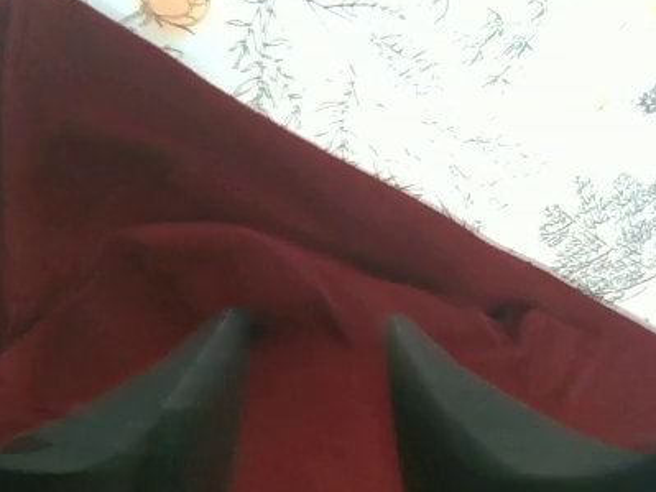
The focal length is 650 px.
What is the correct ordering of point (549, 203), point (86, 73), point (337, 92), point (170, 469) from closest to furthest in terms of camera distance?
1. point (170, 469)
2. point (86, 73)
3. point (337, 92)
4. point (549, 203)

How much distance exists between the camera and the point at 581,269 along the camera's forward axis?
0.789ft

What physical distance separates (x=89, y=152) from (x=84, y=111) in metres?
0.013

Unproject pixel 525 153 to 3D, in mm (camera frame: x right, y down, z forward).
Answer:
(70, -32, 229)

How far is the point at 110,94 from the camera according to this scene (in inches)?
7.64

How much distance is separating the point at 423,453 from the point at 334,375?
131 millimetres

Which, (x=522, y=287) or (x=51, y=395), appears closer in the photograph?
(x=51, y=395)

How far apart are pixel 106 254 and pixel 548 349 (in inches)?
6.19

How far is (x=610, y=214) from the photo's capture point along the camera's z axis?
0.239 meters

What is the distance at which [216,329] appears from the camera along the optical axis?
127 millimetres

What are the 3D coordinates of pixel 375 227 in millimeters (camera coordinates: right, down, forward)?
(16, -6, 214)

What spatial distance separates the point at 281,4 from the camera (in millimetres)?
205

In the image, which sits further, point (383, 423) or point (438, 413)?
point (383, 423)

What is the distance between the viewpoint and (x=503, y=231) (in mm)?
232

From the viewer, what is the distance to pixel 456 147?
0.224m

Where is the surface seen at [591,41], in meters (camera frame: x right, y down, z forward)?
(0.092, -0.071, 0.225)

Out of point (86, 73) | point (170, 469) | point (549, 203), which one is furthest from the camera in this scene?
point (549, 203)

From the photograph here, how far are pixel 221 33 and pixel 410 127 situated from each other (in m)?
0.069

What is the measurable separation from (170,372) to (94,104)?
4.71 inches

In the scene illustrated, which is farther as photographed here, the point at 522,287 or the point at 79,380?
the point at 522,287

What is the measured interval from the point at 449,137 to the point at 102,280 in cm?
12.4

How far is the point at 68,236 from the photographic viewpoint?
0.203 metres

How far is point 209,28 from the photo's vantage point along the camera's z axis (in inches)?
7.98
